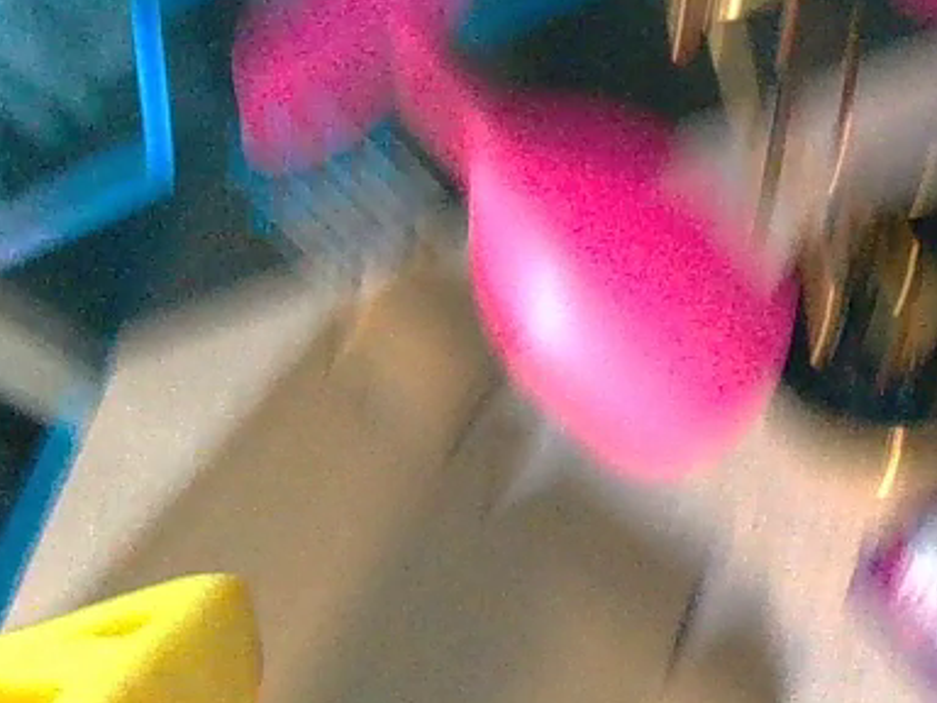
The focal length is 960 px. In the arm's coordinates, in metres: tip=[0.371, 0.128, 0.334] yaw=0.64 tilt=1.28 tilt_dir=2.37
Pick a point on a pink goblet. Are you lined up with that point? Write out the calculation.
Pink goblet: at (623, 308)
Spot straight below the gripper: below the image
Offset right in the image ≈ -0.049 m
Offset up in the image ≈ 0.146 m
Image right, in the arm's axes = (cos(yaw), sin(yaw)) = (cos(0.64), sin(0.64)) = (0.802, 0.597)
Image up, in the arm's axes = (-sin(yaw), cos(yaw)) = (-0.597, 0.802)
Move = offset right × image right + offset up × image up = -0.049 × (0.802, 0.597) + 0.146 × (-0.597, 0.802) = (-0.126, 0.088) m
New position = tip + move = (0.371, 0.128) + (-0.126, 0.088) = (0.245, 0.216) m
Length of the move = √((-0.126)² + 0.088²) = 0.154 m
Lined up (within 0.02 m)? 0.154 ≥ 0.02, so no
